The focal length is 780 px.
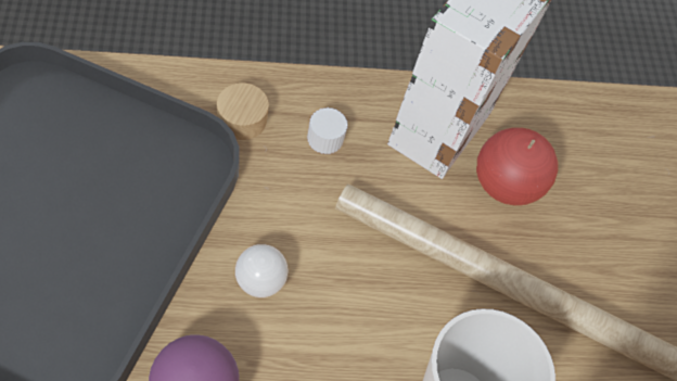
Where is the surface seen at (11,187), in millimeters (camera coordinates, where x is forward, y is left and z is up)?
(662, 283, 3)

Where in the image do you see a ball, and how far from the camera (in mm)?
(262, 270), 615 mm

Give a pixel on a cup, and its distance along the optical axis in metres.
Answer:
[485, 378], 0.628 metres

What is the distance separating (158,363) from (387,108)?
1.103ft

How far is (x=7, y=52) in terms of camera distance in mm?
705

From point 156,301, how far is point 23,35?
115.3 centimetres

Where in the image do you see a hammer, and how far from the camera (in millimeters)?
(576, 315), 654 millimeters

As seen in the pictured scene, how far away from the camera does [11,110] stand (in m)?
0.698

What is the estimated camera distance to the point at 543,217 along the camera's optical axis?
72.2cm

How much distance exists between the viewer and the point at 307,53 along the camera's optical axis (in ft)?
5.428

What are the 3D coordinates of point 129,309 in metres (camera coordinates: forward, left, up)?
(0.624, 0.169, -0.097)

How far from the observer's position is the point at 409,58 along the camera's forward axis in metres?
1.684

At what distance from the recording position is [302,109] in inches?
29.31

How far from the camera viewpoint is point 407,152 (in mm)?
728

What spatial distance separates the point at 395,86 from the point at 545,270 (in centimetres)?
22.5

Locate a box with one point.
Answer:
(469, 60)

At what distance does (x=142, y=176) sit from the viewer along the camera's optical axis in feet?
2.244

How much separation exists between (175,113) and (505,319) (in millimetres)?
348
